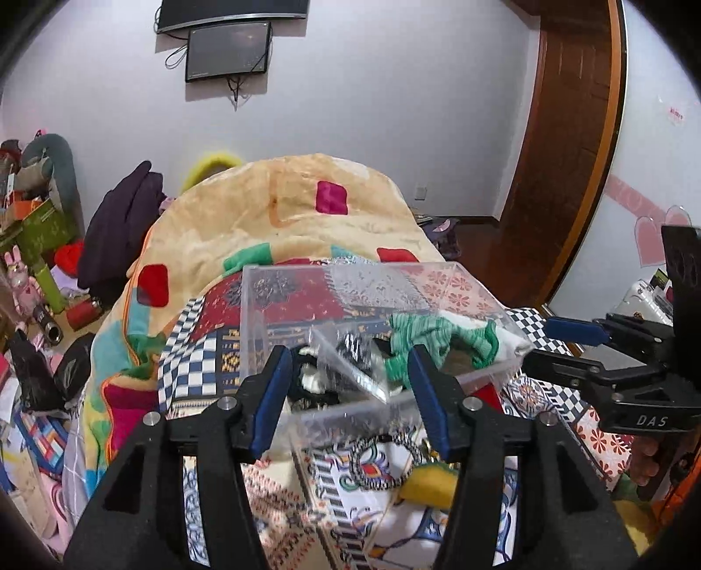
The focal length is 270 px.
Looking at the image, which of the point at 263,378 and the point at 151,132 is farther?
the point at 151,132

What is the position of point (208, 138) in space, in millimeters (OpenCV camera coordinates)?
(-724, -733, 1080)

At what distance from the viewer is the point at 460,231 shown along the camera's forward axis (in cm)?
196.8

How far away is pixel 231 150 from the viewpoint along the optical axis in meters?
1.173

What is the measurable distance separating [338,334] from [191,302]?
324 millimetres

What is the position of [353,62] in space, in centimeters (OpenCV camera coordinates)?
(1.3, -115.7, 106.3)

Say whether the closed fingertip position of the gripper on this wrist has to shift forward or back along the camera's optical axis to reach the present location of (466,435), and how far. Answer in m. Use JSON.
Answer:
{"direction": "back", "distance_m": 0.065}

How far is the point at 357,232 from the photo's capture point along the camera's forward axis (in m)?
0.601

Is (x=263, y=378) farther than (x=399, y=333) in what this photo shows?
No

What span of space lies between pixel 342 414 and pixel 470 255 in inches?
69.27

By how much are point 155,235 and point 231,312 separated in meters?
0.405

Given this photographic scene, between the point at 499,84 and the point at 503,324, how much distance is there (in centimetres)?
204.7

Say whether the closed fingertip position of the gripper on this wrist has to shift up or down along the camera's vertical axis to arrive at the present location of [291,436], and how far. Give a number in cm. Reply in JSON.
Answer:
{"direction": "down", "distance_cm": 6.7}

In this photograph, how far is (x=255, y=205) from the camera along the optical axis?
0.581 m

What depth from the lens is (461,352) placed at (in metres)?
0.207

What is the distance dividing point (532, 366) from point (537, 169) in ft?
7.017

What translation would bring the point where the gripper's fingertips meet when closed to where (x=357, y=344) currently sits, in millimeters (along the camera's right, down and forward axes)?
(5, 8, 55)

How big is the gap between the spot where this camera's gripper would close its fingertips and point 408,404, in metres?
0.073

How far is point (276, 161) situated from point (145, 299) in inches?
18.65

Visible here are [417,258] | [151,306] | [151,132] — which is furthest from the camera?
[151,132]

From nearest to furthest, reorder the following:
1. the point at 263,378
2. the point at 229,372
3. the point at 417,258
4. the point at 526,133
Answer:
the point at 263,378, the point at 229,372, the point at 417,258, the point at 526,133

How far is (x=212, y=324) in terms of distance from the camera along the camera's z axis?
305mm

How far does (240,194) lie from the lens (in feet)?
1.898

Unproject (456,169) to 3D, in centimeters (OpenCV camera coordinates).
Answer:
(75.8, -82.1, 171.2)

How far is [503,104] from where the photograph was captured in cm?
144.1

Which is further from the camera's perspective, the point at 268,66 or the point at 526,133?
the point at 526,133

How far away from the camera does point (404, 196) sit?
67.90 inches
